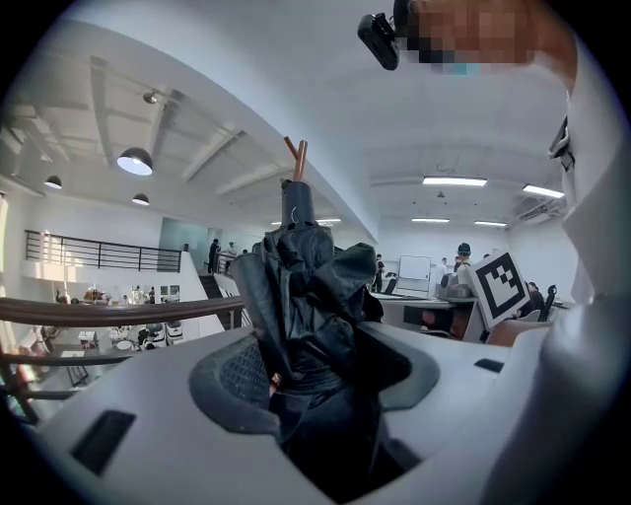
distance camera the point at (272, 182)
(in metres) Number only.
4.41
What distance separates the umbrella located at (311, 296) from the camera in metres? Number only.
0.09
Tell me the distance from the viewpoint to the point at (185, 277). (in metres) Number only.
4.06
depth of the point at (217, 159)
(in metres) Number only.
3.21
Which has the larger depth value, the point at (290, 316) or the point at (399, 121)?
point at (399, 121)
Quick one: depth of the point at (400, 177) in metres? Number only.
3.52
